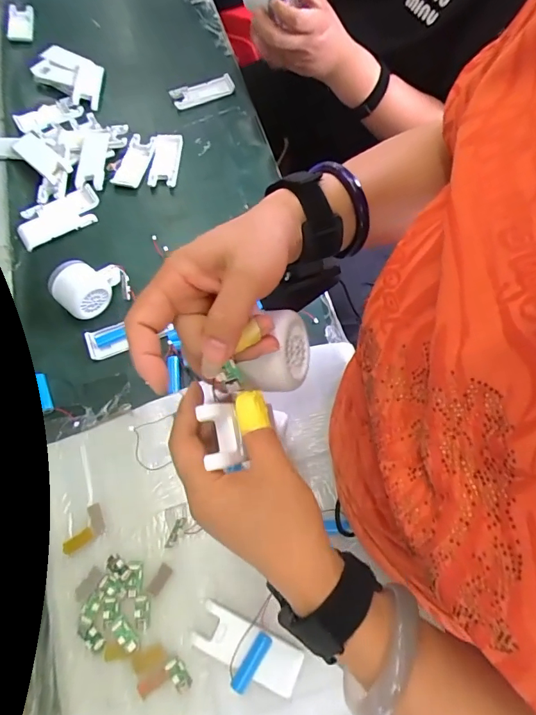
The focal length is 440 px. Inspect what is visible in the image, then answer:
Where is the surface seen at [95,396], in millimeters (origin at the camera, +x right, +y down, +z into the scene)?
(-214, 49, 548)

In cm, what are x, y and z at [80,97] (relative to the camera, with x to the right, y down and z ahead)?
(-31.4, -43.5, 74.0)

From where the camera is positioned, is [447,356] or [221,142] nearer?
[447,356]

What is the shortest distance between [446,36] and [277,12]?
28.1 cm

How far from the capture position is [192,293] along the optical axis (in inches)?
10.20

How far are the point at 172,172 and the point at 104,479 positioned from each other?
45.5 centimetres

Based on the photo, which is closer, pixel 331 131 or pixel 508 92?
pixel 508 92

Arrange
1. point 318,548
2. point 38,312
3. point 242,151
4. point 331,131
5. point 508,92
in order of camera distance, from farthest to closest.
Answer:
1. point 331,131
2. point 242,151
3. point 38,312
4. point 318,548
5. point 508,92

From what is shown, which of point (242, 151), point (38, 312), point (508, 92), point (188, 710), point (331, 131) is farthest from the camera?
point (331, 131)

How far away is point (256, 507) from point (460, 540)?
11.0cm

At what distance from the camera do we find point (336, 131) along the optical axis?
76.9cm

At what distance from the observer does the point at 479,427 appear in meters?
0.205

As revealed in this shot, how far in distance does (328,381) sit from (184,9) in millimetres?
775

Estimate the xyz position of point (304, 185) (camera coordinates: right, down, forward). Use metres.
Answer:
(0.025, -0.115, 0.297)

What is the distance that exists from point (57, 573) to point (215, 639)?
17.1 cm

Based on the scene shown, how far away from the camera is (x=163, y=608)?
0.427 meters

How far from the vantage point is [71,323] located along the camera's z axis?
57.0cm

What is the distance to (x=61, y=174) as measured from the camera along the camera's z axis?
66.0 cm

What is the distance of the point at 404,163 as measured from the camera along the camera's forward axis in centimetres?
33.2

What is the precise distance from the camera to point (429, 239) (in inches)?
9.68

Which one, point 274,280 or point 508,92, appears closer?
point 508,92

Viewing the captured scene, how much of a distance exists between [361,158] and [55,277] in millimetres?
396

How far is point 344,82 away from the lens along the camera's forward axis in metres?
0.683
